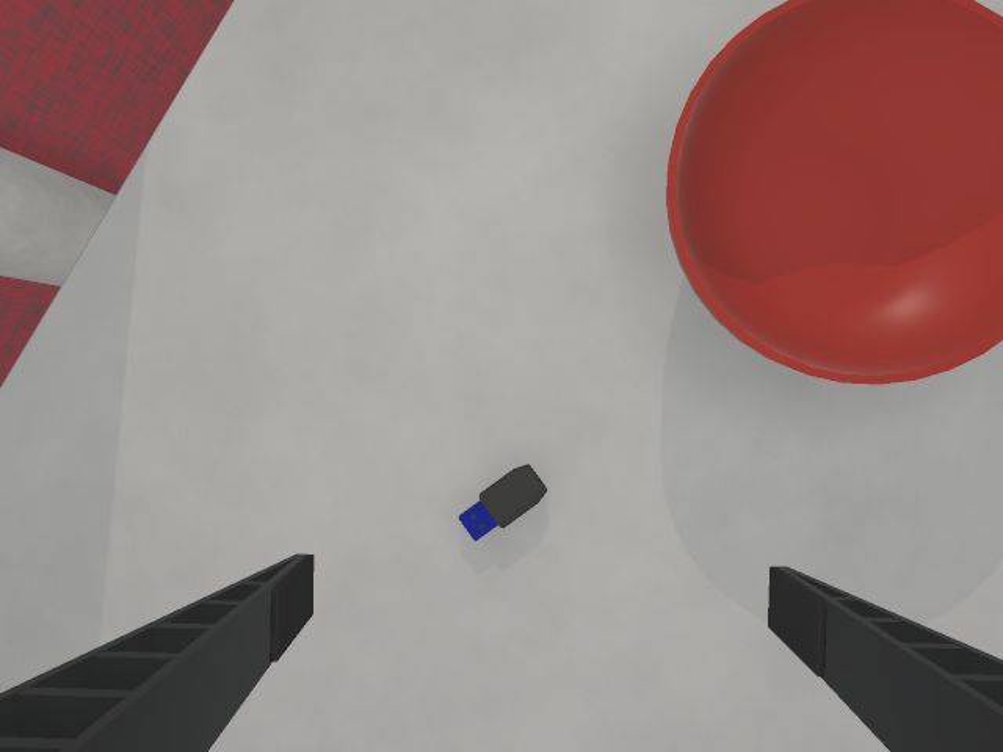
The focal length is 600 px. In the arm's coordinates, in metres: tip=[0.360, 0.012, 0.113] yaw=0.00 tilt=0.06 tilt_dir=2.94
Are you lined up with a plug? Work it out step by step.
Plug: at (503, 502)
Where the gripper would land: (540, 499)
Offset right in the image ~ -0.014 m
Offset up in the image ~ 0.000 m
Image right, in the arm's axes = (cos(yaw), sin(yaw)) = (cos(0.00), sin(0.00)) = (1.000, 0.000)
Image up, in the arm's axes = (-sin(yaw), cos(yaw)) = (0.000, 1.000)
Move = offset right * image right + offset up * image up = -0.014 * (1.000, 0.000) + 0.000 * (0.000, 1.000) = (-0.014, 0.000) m
Target = tip + move = (0.360, 0.012) + (-0.014, 0.000) = (0.346, 0.012) m
Length of the move = sqrt((-0.014)**2 + 0.000**2) = 0.014 m
Lined up (within 0.02 m)? 0.014 < 0.02, so yes
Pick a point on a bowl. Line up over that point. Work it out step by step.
Bowl: at (848, 187)
Where the gripper would land: (540, 499)
Offset right in the image ~ 0.117 m
Offset up in the image ~ 0.127 m
Image right, in the arm's axes = (cos(yaw), sin(yaw)) = (cos(0.00), sin(0.00)) = (1.000, 0.000)
Image up, in the arm's axes = (-sin(yaw), cos(yaw)) = (0.000, 1.000)
Move = offset right * image right + offset up * image up = 0.117 * (1.000, 0.000) + 0.127 * (0.000, 1.000) = (0.117, 0.127) m
Target = tip + move = (0.360, 0.012) + (0.117, 0.127) = (0.477, 0.139) m
Length of the move = sqrt(0.117**2 + 0.127**2) = 0.173 m
Already lined up (within 0.02 m)? 0.173 >= 0.02, so no
